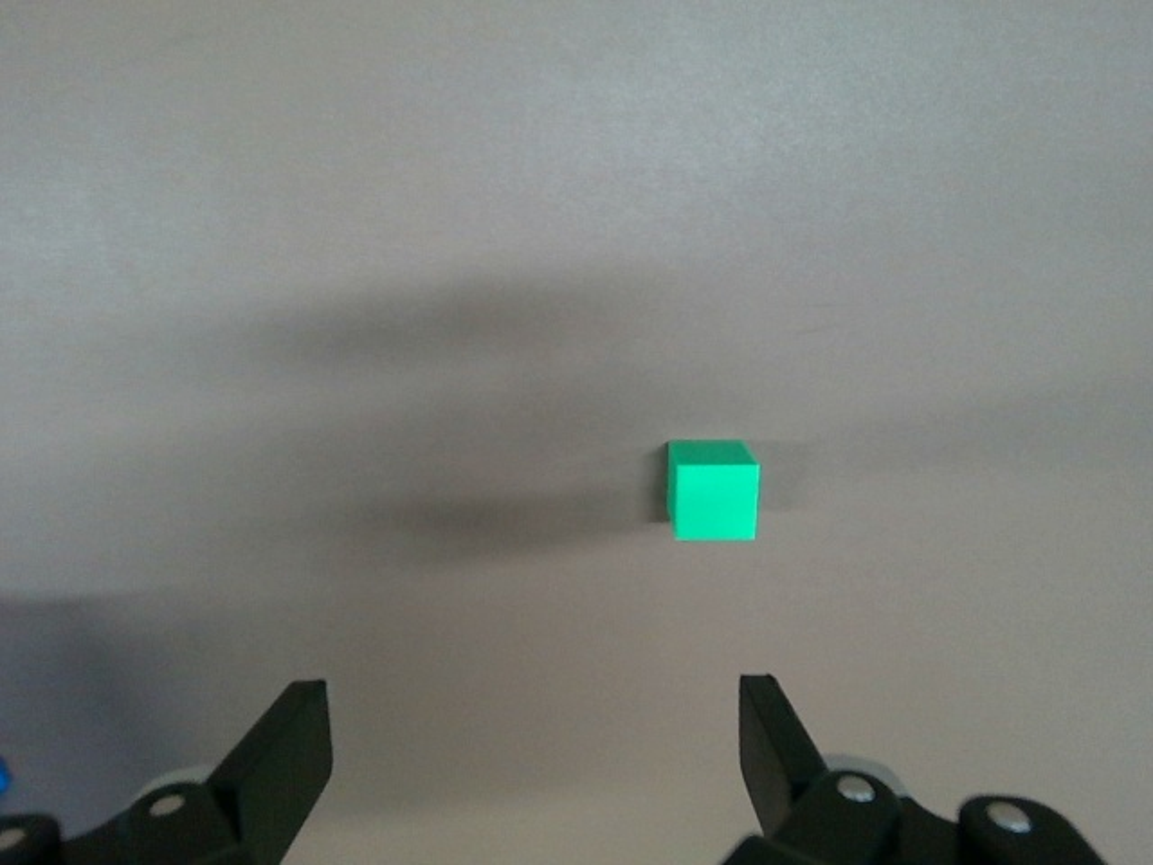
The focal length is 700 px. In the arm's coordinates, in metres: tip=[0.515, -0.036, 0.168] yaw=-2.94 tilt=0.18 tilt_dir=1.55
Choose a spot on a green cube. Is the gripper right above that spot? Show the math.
Green cube: pixel (714, 476)
Where the gripper would land: (568, 458)
Error right in the image ~ 0.064 m
Error up in the image ~ 0.001 m
Image right, in the arm's axes = (cos(yaw), sin(yaw)) = (cos(-2.94), sin(-2.94)) = (-0.980, -0.200)
Image up, in the arm's axes = (-sin(yaw), cos(yaw)) = (0.200, -0.980)
Move = error right * image right + error up * image up = 0.064 * (-0.980, -0.200) + 0.001 * (0.200, -0.980) = (-0.063, -0.014) m
Goal = tip + move = (0.515, -0.036) + (-0.063, -0.014) = (0.452, -0.050) m
Distance to move = sqrt((-0.063)**2 + (-0.014)**2) = 0.065 m
Lined up (within 0.02 m)? 0.065 >= 0.02, so no
